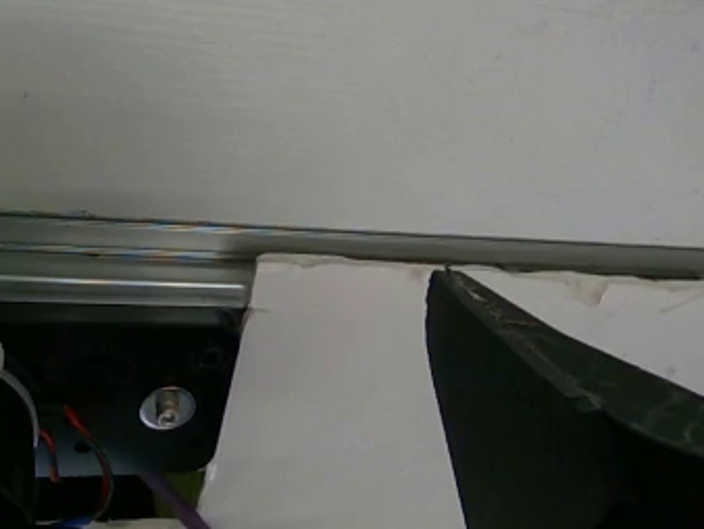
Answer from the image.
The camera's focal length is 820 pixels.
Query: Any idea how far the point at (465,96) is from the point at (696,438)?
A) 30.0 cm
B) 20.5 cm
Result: B) 20.5 cm
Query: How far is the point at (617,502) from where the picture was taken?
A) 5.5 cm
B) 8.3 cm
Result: B) 8.3 cm
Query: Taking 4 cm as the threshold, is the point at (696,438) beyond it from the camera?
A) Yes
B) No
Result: A) Yes
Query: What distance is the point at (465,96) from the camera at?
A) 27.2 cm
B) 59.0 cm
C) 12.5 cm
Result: A) 27.2 cm
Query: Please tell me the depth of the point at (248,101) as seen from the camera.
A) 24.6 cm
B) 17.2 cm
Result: A) 24.6 cm
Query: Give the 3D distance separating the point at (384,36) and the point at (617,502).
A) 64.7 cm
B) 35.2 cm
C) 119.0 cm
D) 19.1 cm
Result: D) 19.1 cm
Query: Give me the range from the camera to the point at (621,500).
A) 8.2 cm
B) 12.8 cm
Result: A) 8.2 cm
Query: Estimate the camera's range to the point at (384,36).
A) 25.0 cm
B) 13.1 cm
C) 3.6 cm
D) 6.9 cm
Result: A) 25.0 cm
